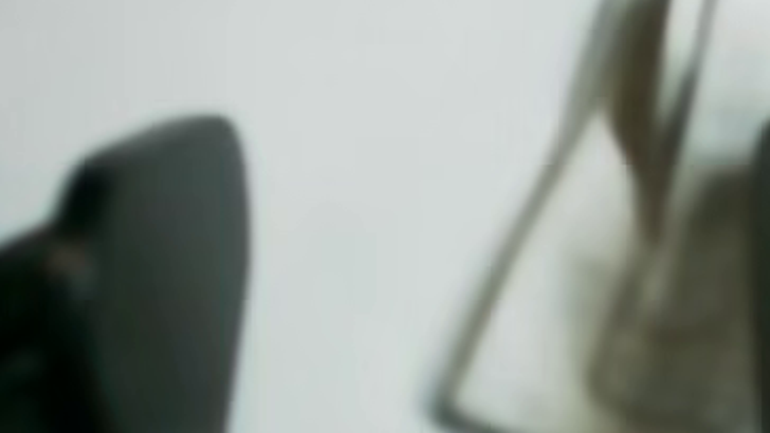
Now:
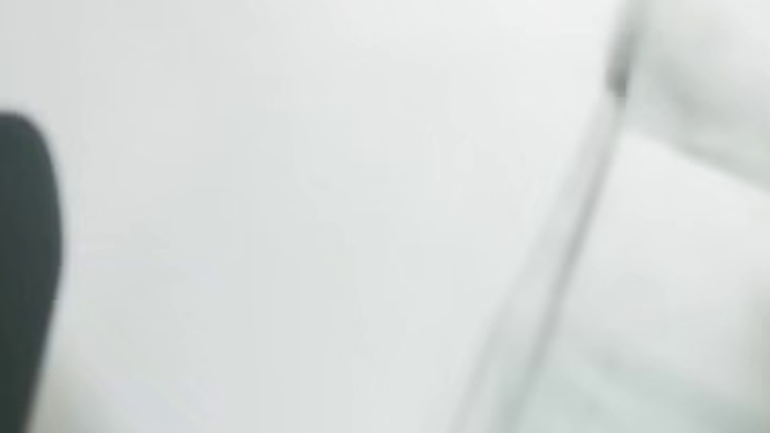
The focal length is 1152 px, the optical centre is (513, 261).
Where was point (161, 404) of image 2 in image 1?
out of view
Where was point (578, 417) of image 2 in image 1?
out of view
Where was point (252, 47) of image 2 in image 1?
out of view
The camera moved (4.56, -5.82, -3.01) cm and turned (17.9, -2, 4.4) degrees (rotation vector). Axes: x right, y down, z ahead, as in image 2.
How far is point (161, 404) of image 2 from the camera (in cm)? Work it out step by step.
Match in image 1: out of view, so can't triangulate
Depth by eye ≈ 19.2 cm
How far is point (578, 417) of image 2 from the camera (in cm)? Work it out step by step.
Match in image 1: out of view, so can't triangulate
Depth by eye ≈ 17.5 cm
